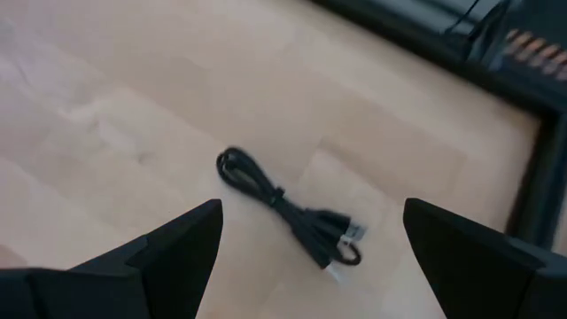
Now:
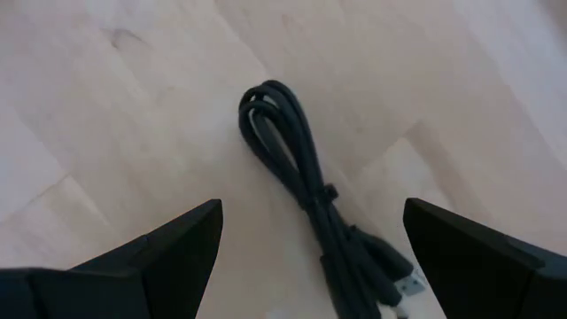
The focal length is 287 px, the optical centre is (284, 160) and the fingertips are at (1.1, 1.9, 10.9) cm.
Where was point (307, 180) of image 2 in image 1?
[267, 190]
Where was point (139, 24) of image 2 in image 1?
[150, 147]
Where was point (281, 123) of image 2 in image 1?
[240, 165]
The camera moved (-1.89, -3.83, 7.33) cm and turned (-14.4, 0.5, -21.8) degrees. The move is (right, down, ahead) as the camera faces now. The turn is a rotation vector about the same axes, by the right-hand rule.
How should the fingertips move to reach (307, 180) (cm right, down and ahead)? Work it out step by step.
Match in image 1: (267, 190)
Lens distortion: small
With the camera's turn undone = (267, 190) rotated by (14.4, -0.5, 21.8) degrees = (268, 110)
Disparity in y = 110 - 180 = -70 px
Pixels from centre = 110 - 160 = -50 px
Depth = (focal length · move down - pixels from centre · move ahead) / disparity = (287 · (-3.83) - (-50) · 7.33) / (-70) = (-1099.21 - (-366.5)) / (-70) = -732.71 / (-70) = 10.5 cm
Right of the camera = (x - centre x) · depth / focal length = (307 - 284) · 10.5 / 287 = 0.8 cm
Down from the camera = (y - centre y) · depth / focal length = (180 - 160) · 10.5 / 287 = 0.7 cm
Offset = (right, down, depth) - fingertips = (0.8, 0.7, 10.5) - (1.1, 1.9, 10.9) = (-0.3, -1.2, -0.4) cm
Between the fingers? maybe
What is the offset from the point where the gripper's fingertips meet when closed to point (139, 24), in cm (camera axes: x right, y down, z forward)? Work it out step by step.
Match in image 1: (150, 147)
Lens distortion: small
With the camera's turn undone = (150, 147) rotated by (14.4, -0.5, 21.8) degrees = (167, 20)
Disparity in x = 167 - 139 = 28 px
Pixels from centre = 167 - 284 = -117 px
Depth = (focal length · move right - pixels from centre · move ahead) / disparity = (287 · (-1.89) - (-117) · 7.33) / 28 = (-542.43 - (-857.61)) / 28 = 315.18 / 28 = 11.3 cm
Right of the camera = (x - centre x) · depth / focal length = (139 - 284) · 11.3 / 287 = -5.7 cm
Down from the camera = (y - centre y) · depth / focal length = (24 - 160) · 11.3 / 287 = -5.4 cm
Offset = (right, down, depth) - fingertips = (-5.7, -5.4, 11.3) - (1.1, 1.9, 10.9) = (-6.8, -7.3, 0.4) cm
Between the fingers? no
